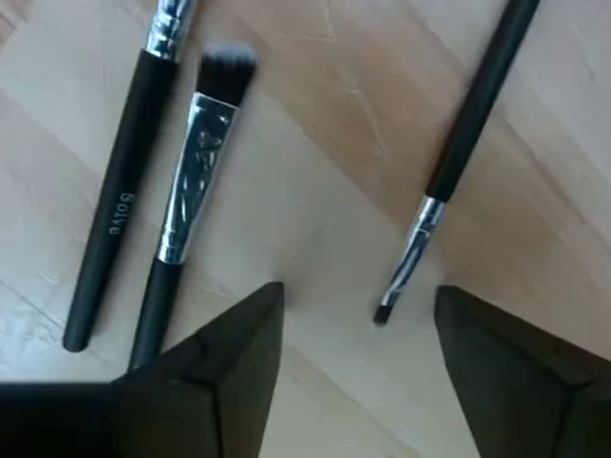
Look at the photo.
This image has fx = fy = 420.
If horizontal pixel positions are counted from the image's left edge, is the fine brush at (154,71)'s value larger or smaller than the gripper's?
smaller

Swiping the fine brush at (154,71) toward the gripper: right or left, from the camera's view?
right

